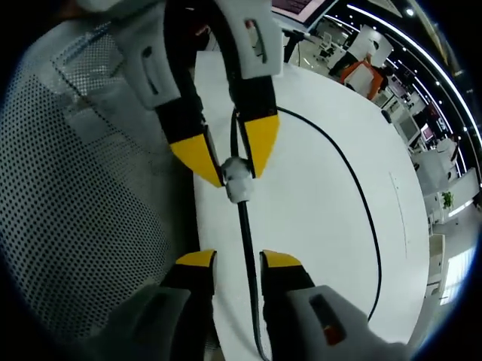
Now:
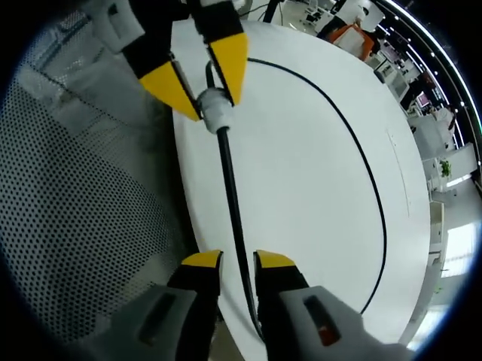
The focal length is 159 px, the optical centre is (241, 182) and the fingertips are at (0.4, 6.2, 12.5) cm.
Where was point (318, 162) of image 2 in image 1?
[321, 209]
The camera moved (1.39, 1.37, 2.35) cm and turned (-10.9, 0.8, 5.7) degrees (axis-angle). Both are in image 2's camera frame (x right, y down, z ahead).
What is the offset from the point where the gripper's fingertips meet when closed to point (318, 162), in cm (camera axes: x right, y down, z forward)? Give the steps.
Same point in image 1: (321, 209)
Lens distortion: small
Corrected for the turn = (321, 209) rotated by (10.9, -0.8, -5.7) degrees = (318, 171)
Disparity in y = 171 - 162 = 9 px, too small to triangulate
Depth by eye ≈ 21.3 cm
Right of the camera ≈ 11.2 cm
Down from the camera ≈ -2.9 cm
From the fingertips = (right, down, depth) - fingertips = (11.2, -2.9, 21.3) - (0.4, 6.2, 12.5) = (10.8, -9.1, 8.8) cm
Between the fingers? no
